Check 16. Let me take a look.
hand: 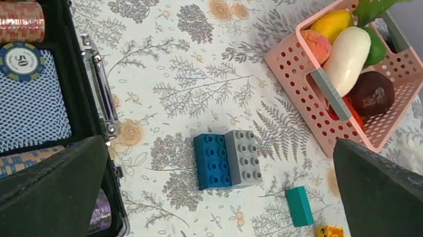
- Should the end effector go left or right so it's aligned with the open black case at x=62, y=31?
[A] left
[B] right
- [A] left
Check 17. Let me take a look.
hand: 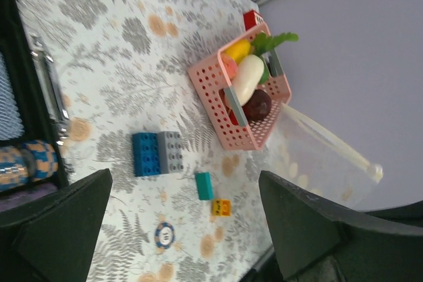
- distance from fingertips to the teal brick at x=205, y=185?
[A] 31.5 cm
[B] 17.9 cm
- [A] 31.5 cm
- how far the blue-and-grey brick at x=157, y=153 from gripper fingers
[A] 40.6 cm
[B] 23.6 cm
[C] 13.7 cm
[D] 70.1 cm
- [B] 23.6 cm
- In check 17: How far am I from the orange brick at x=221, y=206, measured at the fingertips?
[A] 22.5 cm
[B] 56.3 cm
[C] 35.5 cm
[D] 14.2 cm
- [C] 35.5 cm
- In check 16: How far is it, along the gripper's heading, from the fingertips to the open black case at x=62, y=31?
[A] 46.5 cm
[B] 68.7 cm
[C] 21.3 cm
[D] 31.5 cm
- [C] 21.3 cm
